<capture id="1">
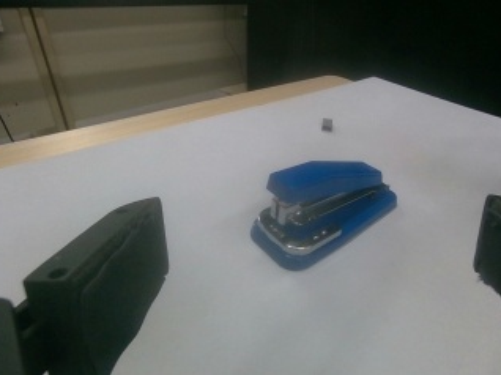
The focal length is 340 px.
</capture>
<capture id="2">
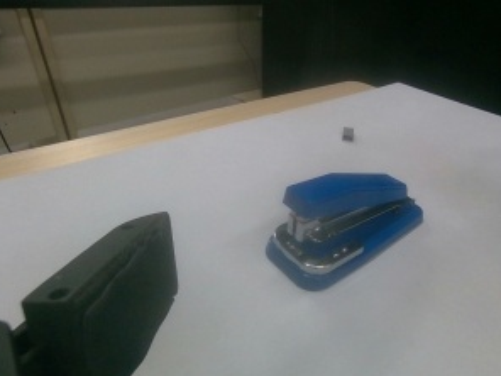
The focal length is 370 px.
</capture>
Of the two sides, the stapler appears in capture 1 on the right.
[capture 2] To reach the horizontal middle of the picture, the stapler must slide left.
